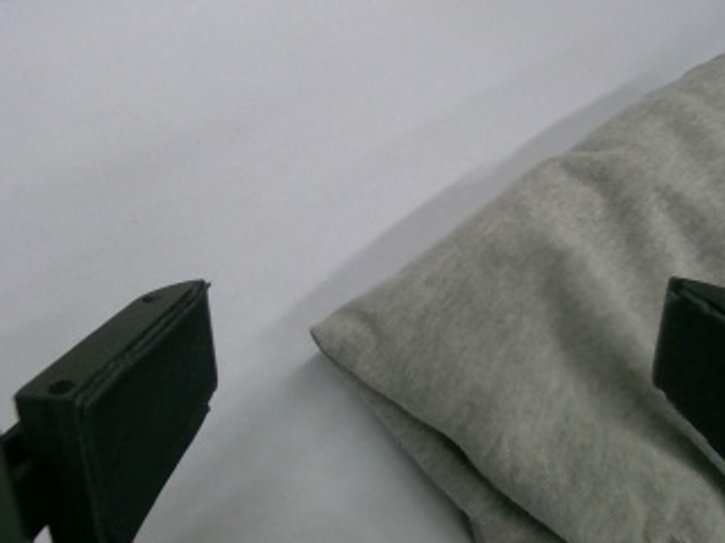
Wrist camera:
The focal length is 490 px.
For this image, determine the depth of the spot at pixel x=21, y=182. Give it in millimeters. 157 mm
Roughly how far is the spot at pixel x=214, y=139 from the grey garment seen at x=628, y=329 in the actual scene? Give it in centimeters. 15.1 cm
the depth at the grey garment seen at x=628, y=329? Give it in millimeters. 133 mm
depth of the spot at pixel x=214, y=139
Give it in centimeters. 18.1 cm
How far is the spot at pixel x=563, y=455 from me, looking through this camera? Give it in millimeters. 119 mm
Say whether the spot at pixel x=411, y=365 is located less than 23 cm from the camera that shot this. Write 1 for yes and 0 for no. 1
